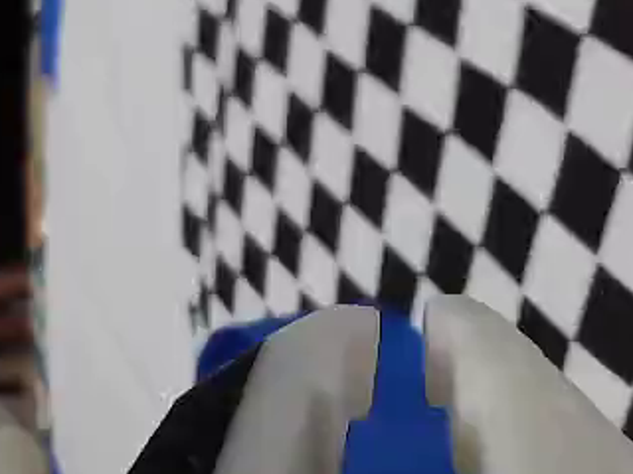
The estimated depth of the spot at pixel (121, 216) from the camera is 511 mm.
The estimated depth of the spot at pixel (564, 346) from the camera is 224 mm.
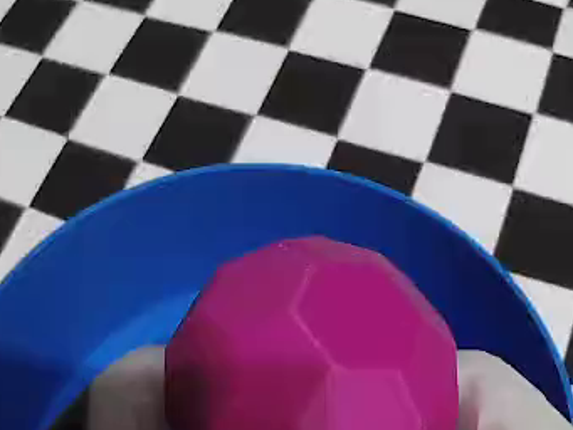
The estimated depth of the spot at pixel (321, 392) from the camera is 98 mm.
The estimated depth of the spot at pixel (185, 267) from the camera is 182 mm.
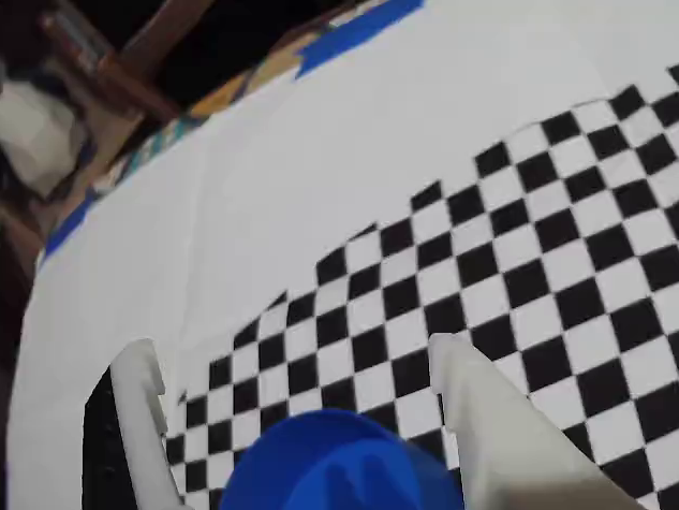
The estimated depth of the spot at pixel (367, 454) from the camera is 255 mm.
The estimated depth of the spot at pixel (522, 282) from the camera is 250 mm.
